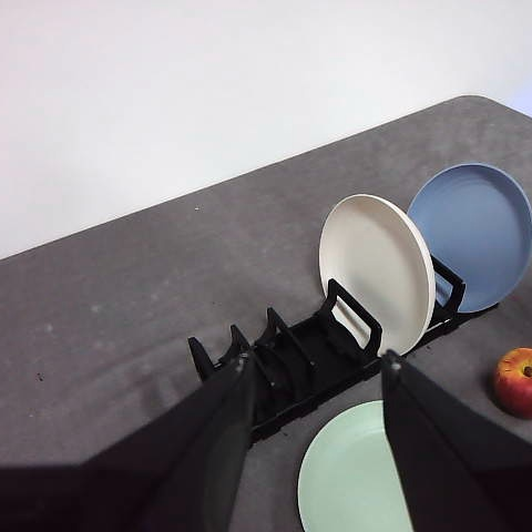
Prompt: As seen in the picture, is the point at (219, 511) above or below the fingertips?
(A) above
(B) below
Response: (B)

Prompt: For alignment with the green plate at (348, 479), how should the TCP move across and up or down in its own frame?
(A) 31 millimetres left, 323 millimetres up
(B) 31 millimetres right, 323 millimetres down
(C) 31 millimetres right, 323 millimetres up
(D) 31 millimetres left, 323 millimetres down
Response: (B)

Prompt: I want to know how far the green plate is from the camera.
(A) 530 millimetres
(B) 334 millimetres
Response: (A)

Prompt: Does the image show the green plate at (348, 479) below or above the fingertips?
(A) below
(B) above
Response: (A)

